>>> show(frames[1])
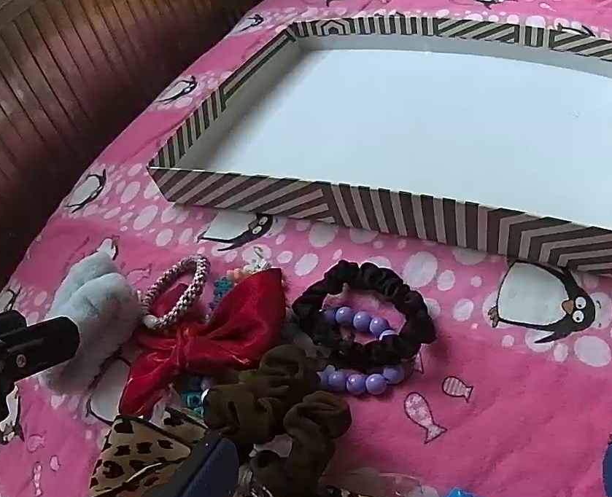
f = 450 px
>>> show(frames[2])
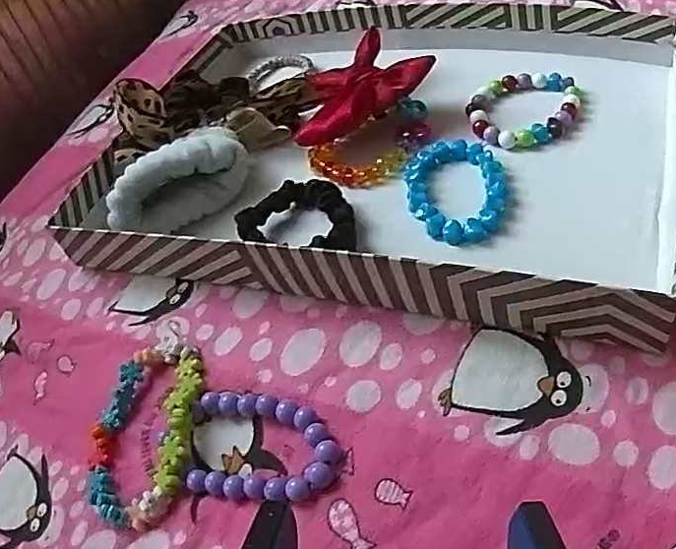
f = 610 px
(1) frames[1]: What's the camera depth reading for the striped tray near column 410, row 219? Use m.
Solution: It's about 0.228m away.
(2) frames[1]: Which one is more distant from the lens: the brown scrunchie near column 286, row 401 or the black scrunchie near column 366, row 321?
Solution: The more distant is the black scrunchie.
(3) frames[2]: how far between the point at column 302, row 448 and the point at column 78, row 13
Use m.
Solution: They're about 0.606m apart.
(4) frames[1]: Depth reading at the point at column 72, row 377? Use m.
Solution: It's 0.232m away.
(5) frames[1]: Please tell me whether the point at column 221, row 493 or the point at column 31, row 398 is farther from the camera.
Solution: The point at column 31, row 398, by depth.
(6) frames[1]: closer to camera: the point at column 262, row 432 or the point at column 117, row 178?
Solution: the point at column 262, row 432
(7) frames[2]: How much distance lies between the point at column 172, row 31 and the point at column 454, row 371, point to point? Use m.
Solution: 0.454m or so.
